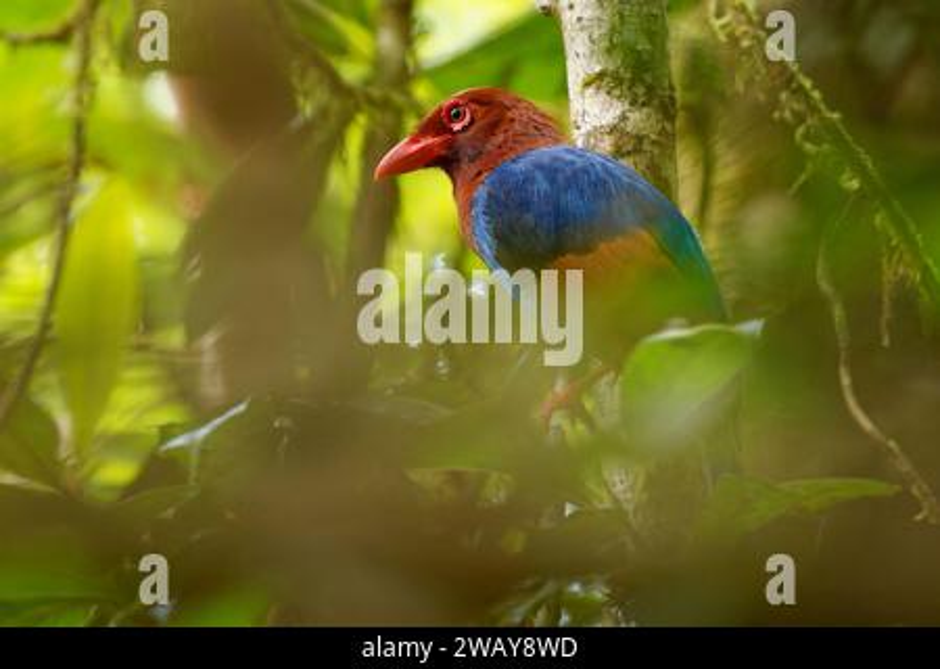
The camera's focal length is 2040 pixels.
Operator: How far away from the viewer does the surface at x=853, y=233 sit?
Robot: 99.8 cm.
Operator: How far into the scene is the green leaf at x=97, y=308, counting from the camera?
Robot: 98.6 cm.
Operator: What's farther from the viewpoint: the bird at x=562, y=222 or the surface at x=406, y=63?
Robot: The surface at x=406, y=63.
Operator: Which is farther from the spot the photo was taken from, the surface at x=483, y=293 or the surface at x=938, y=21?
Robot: The surface at x=938, y=21.
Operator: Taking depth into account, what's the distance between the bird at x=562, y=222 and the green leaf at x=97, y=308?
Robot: 22.9 cm.
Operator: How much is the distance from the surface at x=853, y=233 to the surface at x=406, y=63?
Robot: 39.2 cm.
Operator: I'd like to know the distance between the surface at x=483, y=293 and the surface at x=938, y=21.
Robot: 36.8 cm.
